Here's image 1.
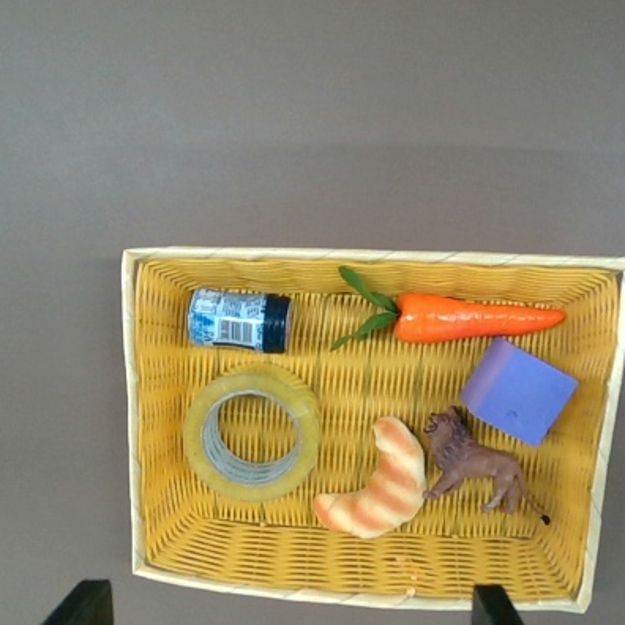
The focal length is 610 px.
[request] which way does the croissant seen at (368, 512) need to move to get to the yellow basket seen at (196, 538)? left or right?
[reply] left
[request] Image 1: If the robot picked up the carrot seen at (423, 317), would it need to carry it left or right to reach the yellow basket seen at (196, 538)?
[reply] left
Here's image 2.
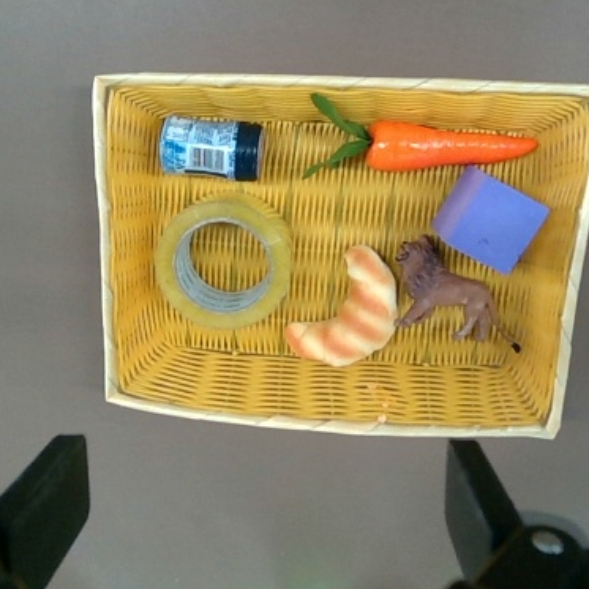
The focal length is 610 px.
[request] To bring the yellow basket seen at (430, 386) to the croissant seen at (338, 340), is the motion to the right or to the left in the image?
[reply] left
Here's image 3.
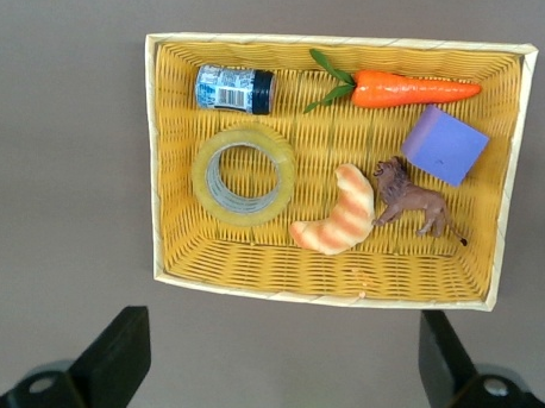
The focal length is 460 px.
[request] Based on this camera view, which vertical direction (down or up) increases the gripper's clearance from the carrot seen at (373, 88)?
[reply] down
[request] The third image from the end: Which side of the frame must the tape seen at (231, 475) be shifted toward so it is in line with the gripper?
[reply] right
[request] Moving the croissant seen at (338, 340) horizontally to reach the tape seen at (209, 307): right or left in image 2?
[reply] left
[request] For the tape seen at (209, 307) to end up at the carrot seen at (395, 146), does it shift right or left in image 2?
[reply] right
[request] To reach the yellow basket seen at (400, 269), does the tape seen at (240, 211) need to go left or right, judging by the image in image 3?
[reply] right
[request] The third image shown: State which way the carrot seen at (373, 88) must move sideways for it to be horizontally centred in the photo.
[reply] left
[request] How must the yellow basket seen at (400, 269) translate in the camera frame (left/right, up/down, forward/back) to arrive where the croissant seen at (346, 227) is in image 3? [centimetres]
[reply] left 6.4; up 5.3; back 2.0
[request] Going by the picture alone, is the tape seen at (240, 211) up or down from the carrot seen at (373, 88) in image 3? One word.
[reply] down
